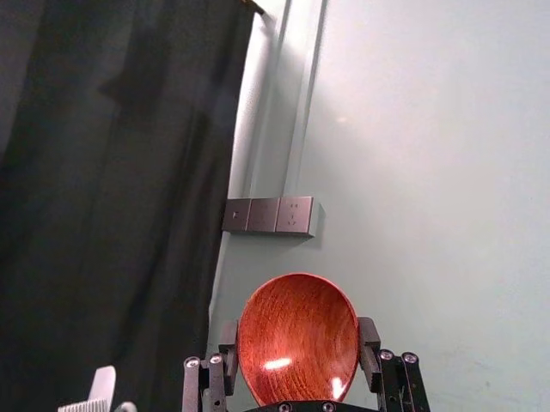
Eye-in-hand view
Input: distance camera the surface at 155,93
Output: Roughly 807mm.
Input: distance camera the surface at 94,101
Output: Roughly 710mm.
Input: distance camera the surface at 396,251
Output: Roughly 661mm.
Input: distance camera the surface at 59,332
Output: Roughly 633mm.
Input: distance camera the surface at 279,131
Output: Roughly 907mm.
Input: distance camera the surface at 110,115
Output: Roughly 730mm.
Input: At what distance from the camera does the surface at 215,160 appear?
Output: 891mm or so.
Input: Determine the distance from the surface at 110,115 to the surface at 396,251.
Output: Best guess: 665mm.
